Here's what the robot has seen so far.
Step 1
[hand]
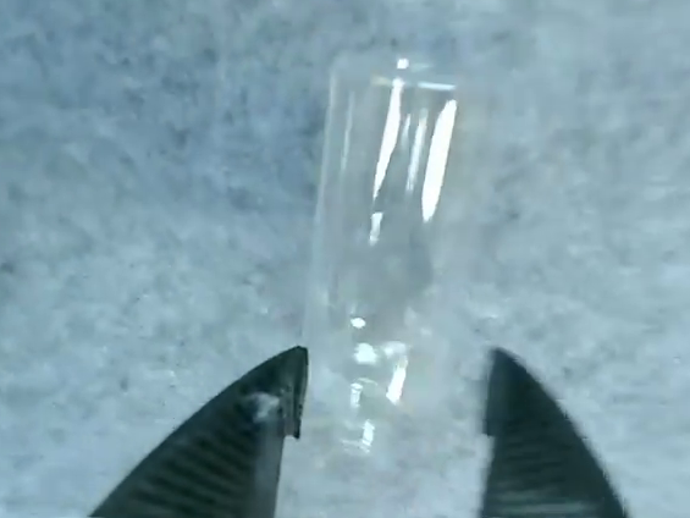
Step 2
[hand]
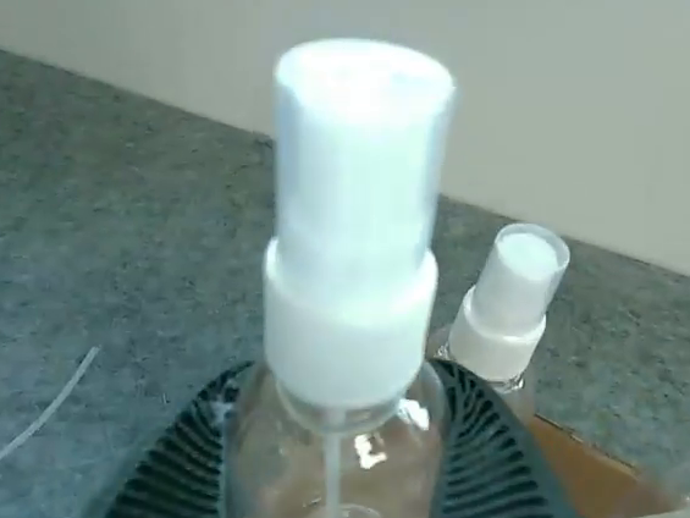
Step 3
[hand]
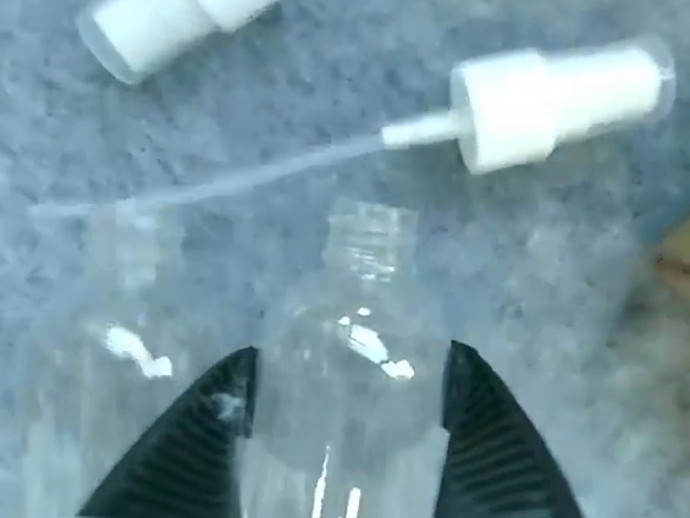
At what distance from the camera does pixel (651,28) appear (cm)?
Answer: 11.9 cm
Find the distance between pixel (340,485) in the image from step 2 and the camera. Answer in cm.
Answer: 9.7 cm
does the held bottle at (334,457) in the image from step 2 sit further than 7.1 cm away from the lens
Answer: yep
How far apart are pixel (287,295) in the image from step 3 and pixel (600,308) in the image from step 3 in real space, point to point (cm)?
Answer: 7.5 cm
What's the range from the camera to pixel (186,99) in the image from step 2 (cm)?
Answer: 41.8 cm
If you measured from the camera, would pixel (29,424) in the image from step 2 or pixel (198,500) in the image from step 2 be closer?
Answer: pixel (198,500) in the image from step 2
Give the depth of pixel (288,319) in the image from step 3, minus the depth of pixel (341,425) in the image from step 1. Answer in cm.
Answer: -6.5 cm
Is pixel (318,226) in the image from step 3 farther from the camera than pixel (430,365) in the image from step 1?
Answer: nope
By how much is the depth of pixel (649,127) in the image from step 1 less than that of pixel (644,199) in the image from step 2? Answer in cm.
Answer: 18.2 cm
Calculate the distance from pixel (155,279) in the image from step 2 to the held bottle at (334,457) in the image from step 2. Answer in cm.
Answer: 22.5 cm
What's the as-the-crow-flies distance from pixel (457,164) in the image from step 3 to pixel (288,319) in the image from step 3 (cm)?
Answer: 5.4 cm
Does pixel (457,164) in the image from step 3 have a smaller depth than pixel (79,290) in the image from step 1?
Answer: yep
